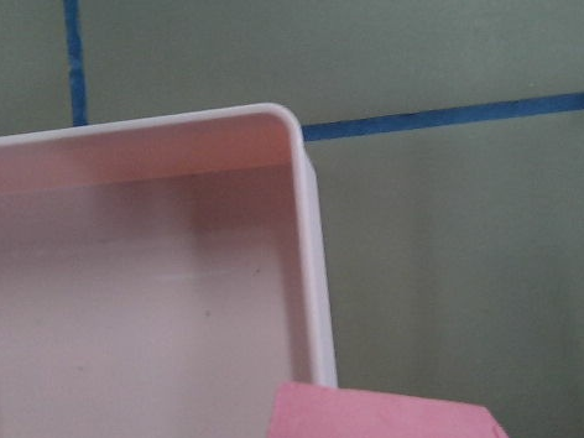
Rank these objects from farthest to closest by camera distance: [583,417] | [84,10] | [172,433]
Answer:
[84,10] > [172,433] > [583,417]

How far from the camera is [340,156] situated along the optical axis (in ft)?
1.113

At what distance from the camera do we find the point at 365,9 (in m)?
0.339

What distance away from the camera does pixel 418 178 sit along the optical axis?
13.00 inches

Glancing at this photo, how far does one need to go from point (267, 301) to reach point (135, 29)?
0.191 metres

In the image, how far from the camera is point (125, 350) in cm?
35.7

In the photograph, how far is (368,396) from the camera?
0.507 ft

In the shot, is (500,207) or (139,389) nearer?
(500,207)

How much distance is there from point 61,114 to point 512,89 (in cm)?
28.0

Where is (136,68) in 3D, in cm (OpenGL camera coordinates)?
(-9.8, 9.5, -36.6)

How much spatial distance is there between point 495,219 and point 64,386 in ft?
0.911

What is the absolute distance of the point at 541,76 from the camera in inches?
12.53

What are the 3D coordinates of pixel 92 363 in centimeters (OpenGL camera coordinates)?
(-12.1, -8.7, -36.1)

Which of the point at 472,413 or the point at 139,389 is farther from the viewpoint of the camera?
the point at 139,389

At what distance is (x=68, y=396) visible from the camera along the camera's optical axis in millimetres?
364

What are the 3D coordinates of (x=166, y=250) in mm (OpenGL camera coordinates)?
(-76, -19, -355)

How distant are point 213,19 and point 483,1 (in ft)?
0.540

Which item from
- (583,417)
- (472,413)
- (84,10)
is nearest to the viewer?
(472,413)

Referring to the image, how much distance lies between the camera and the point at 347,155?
0.338 metres

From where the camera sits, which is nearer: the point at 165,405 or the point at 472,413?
the point at 472,413

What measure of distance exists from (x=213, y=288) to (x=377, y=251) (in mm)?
101

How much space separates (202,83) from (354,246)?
0.454 feet

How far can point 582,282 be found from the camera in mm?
312
